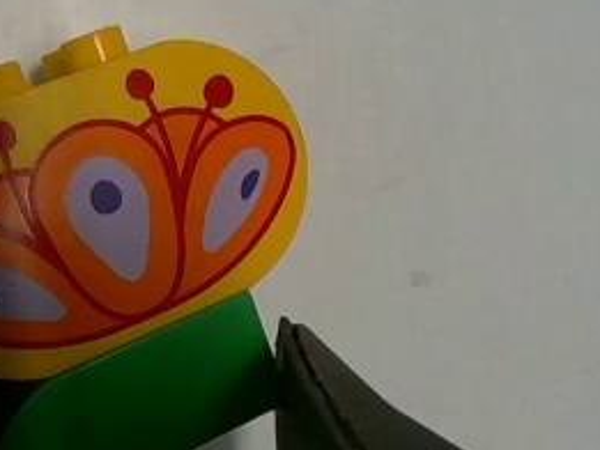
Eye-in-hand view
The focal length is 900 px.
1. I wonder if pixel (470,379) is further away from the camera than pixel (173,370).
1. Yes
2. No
1
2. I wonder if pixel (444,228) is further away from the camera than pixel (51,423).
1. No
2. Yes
2
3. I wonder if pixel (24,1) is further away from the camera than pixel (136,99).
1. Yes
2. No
1
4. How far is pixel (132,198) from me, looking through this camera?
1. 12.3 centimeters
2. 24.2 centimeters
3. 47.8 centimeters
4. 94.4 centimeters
1
